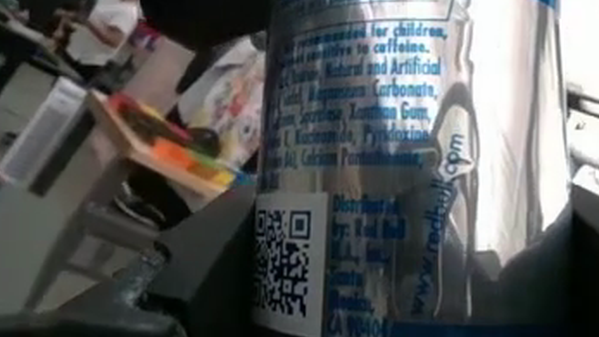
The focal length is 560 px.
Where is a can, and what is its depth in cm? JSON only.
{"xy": [411, 282], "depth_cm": 7.9}
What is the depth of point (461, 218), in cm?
8.0
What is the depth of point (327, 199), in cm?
8.5
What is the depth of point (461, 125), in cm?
8.3
